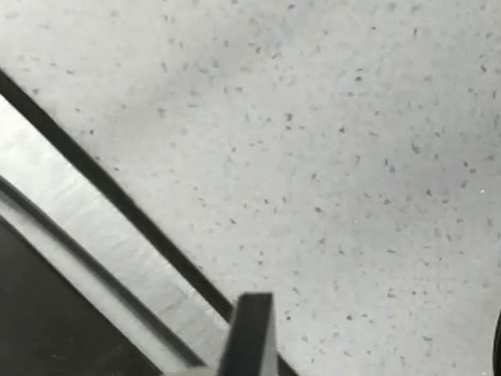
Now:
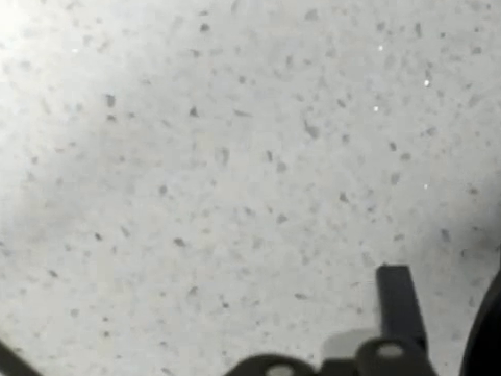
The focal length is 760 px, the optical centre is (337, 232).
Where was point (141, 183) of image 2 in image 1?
[300, 171]
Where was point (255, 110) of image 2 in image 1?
[382, 133]
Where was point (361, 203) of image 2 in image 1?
[440, 197]
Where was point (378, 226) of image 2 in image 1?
[448, 212]
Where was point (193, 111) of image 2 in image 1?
[342, 130]
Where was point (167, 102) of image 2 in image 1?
[326, 122]
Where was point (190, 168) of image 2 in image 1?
[333, 164]
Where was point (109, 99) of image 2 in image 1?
[289, 117]
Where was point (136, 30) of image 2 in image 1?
[314, 76]
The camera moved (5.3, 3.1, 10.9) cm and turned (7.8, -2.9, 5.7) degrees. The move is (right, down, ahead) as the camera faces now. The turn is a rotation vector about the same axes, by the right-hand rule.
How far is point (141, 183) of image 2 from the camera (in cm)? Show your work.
In image 1: (300, 171)
Lens distortion: small
Corrected for the turn = (300, 171) rotated by (-7.8, 2.9, -5.7) degrees = (338, 277)
Shift in x = 338 - 141 = 197 px
Pixels from centre = 338 - 337 = 1 px
Depth = (focal length * move right - pixels from centre * move ahead) / shift = (760 * 5.3 - 1 * 10.9) / 197 = (4028 - 10.9) / 197 = 4017.1 / 197 = 20.4 cm
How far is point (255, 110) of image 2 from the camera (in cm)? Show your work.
In image 1: (382, 133)
Lens distortion: small
Corrected for the turn = (382, 133) rotated by (-7.8, 2.9, -5.7) degrees = (415, 231)
Shift in x = 415 - 255 = 160 px
Pixels from centre = 415 - 337 = 78 px
Depth = (focal length * move right - pixels from centre * move ahead) / shift = (760 * 5.3 - 78 * 10.9) / 160 = (4028 - 850.2) / 160 = 3177.8 / 160 = 19.9 cm
